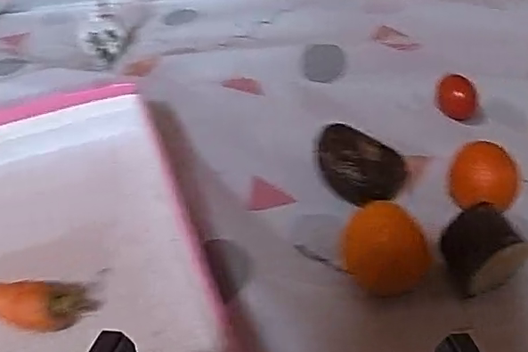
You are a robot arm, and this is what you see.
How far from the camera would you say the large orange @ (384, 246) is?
21.7 cm from the camera.
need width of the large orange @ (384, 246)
Looks like 3.9 cm.
